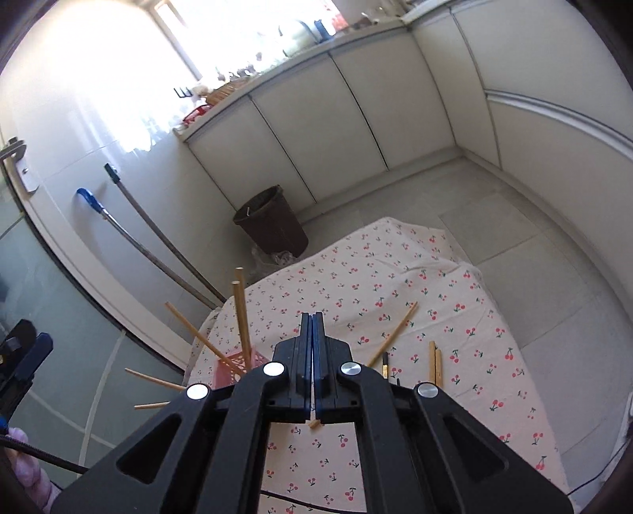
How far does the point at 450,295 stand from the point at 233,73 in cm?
177.1

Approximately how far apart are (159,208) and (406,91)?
114.7cm

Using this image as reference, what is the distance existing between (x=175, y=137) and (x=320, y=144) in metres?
0.719

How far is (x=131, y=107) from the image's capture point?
67.7 centimetres

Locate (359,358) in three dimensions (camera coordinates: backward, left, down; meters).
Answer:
(-0.332, -0.069, 0.141)

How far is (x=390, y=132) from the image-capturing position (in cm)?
98.3

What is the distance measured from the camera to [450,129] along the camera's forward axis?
3.078 ft

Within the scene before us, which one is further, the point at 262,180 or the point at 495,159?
the point at 262,180

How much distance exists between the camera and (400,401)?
67mm

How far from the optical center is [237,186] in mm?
1173

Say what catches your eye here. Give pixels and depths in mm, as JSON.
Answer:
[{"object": "slim pale wooden chopstick", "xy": [396, 330], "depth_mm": 328}]

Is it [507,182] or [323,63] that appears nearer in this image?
[507,182]

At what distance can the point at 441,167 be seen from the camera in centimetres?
106.9

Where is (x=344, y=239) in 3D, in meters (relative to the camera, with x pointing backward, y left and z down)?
(-0.555, -0.075, -0.050)

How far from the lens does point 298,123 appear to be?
38.24 inches

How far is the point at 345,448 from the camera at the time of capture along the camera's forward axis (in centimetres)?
23.8

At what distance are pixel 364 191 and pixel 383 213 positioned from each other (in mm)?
220

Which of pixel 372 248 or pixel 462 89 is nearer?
pixel 372 248
